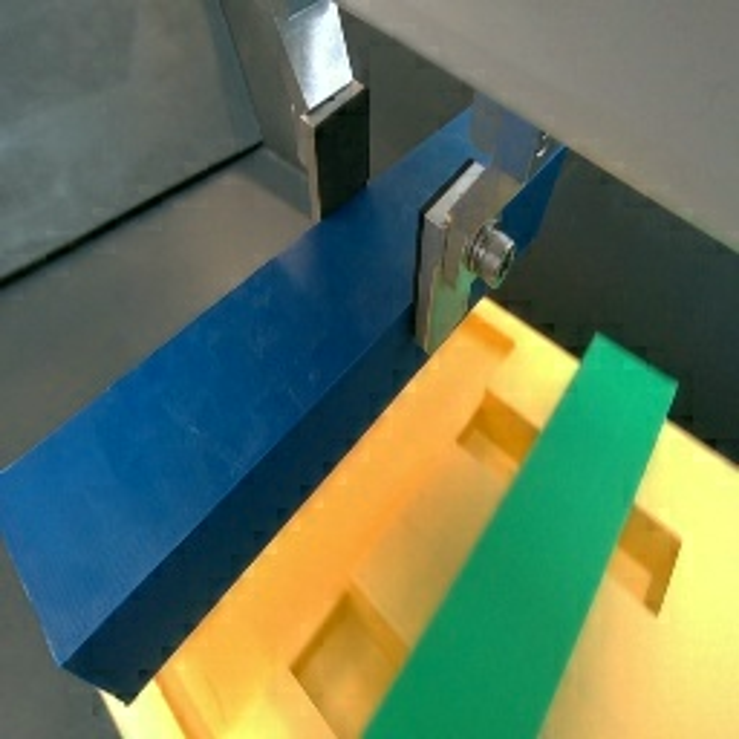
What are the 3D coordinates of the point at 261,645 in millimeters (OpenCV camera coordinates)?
(-36, 75, 162)

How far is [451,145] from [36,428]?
269 millimetres

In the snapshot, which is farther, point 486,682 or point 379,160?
point 379,160

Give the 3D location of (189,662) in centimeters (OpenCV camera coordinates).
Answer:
(-6.1, 7.8, 15.9)

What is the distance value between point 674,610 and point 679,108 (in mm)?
172

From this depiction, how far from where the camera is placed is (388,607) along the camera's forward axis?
0.17 metres

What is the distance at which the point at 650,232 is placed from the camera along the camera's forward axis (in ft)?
0.84

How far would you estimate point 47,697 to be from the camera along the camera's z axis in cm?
19.6

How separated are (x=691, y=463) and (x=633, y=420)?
1.98 inches

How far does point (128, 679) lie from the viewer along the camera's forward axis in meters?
0.10

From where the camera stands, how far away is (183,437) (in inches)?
4.03

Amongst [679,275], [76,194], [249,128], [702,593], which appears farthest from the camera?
[249,128]

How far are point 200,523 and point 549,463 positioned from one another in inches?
5.14

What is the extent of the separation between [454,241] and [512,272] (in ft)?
0.77

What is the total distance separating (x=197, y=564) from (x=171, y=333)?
0.806 feet

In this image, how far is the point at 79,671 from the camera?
0.277 feet

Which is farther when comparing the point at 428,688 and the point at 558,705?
the point at 558,705

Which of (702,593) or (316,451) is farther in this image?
(702,593)

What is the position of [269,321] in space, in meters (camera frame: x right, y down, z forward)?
(-0.025, -0.010, 0.121)

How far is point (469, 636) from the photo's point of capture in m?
0.14

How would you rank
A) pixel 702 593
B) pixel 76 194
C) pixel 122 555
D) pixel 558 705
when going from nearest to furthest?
pixel 122 555 → pixel 558 705 → pixel 702 593 → pixel 76 194

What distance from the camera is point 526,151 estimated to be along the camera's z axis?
0.322ft

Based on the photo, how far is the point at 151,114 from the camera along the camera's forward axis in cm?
40.5
